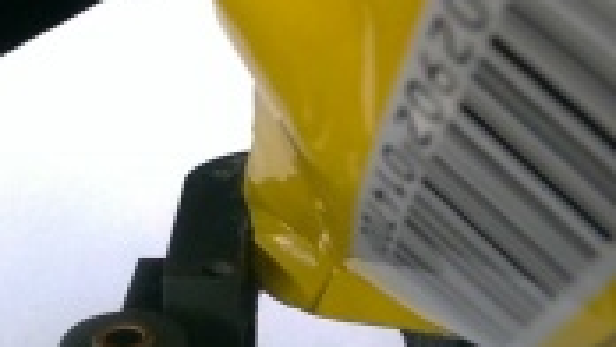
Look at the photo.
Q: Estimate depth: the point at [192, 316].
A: approximately 8 centimetres
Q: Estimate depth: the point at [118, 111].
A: approximately 32 centimetres
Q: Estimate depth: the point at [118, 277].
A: approximately 27 centimetres
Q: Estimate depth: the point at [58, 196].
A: approximately 29 centimetres
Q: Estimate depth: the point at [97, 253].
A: approximately 27 centimetres
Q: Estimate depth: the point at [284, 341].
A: approximately 24 centimetres
